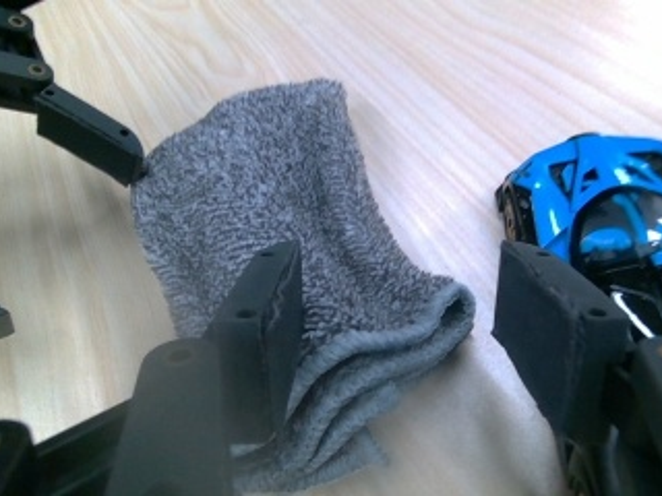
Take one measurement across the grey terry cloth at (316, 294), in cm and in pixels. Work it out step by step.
Physical size ≈ 13.7 cm
Edges: (238, 95), (381, 459)
Size in the image = sqrt((381 - 238)^2 + (459 - 95)^2) = 391 px
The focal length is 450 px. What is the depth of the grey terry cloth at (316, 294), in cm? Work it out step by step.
Depth = focal length * physical size / size in the image = 450 * 13.7 / 391 = 15.8 cm
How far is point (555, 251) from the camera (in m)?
0.131
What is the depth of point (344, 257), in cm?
13.2
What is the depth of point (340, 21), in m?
0.251
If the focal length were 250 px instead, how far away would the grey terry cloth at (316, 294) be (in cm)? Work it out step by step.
Depth = focal length * physical size / size in the image = 250 * 13.7 / 391 = 8.8 cm
